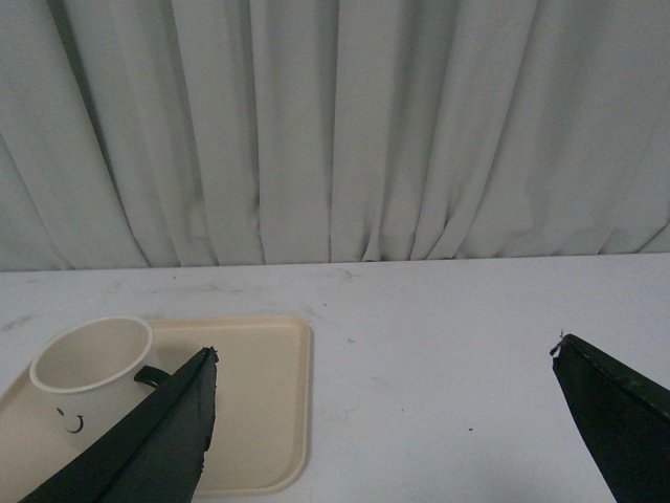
hmm, the plate at (263, 420)... left of my hand or right?
left
Lining up with the handle at (148, 373) — what's the left/right and up/down move for the gripper?
16.2 centimeters left; 18.4 centimeters down
how far ahead of the gripper tips is the handle at (148, 373) along its axis
17.0 centimeters
Report the distance the plate at (263, 420) lies ahead of the fingertips along the gripper's heading.
18.8 centimeters
